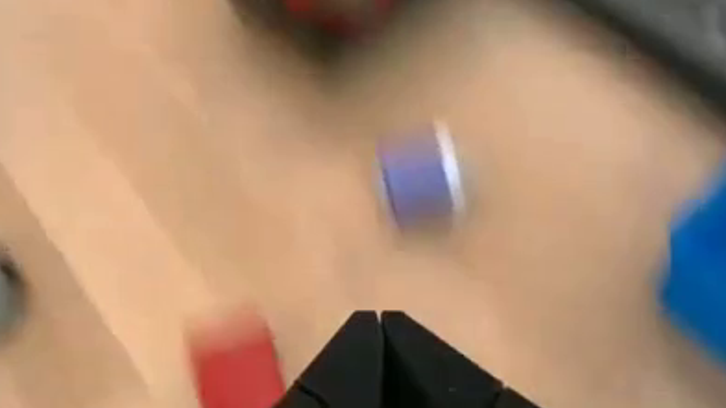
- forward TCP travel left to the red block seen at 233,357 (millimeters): 114
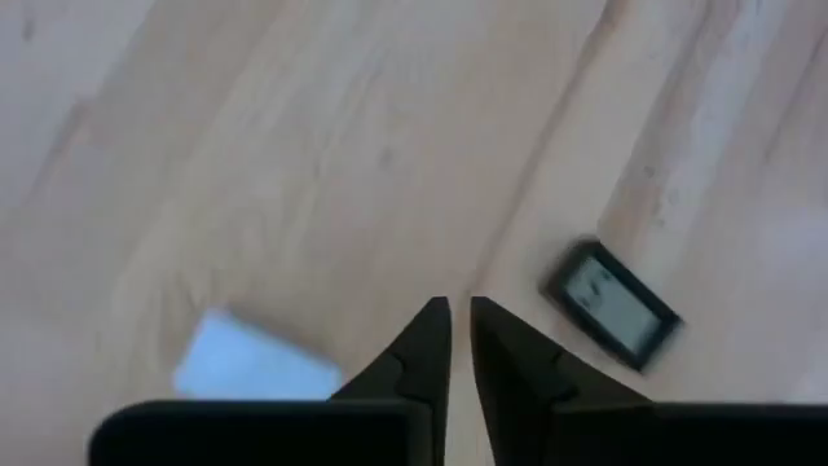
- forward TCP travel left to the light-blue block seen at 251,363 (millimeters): 44
